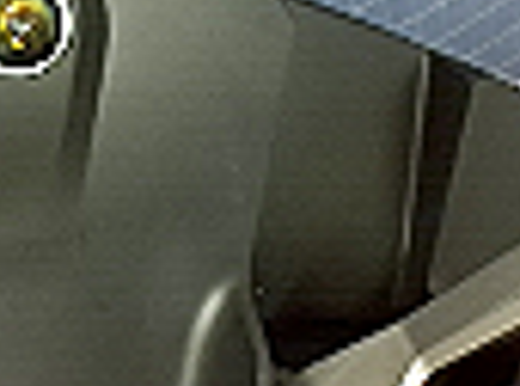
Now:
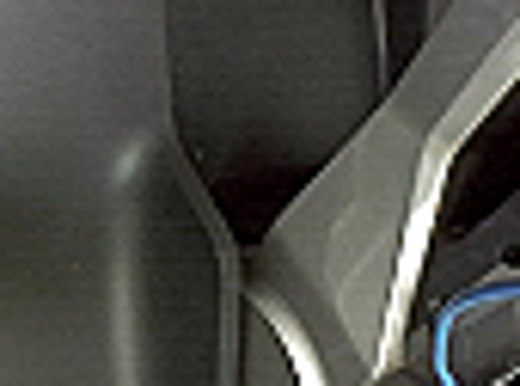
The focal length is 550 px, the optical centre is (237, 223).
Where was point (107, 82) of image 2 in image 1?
[216, 245]
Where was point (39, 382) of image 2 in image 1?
out of view
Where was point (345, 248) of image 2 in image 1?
out of view
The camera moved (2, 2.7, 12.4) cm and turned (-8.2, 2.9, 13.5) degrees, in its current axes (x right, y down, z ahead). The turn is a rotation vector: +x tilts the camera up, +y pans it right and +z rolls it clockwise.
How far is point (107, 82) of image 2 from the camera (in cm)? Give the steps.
Same point in image 1: (216, 245)
Lens distortion: small
Corrected for the turn = (216, 245) rotated by (8.2, -2.9, -13.5) degrees = (185, 174)
Disparity in y = 174 - 82 = 92 px
Pixels from centre = 174 - 223 = -49 px
Depth = (focal length * move down - pixels from centre * move ahead) / disparity = (550 * 2.7 - (-49) * 12.4) / 92 = (1485 - (-607.6)) / 92 = 2092.6 / 92 = 22.7 cm
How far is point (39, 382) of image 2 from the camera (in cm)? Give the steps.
Same point in image 1: out of view, so can't triangulate
Depth by eye: about 23.2 cm
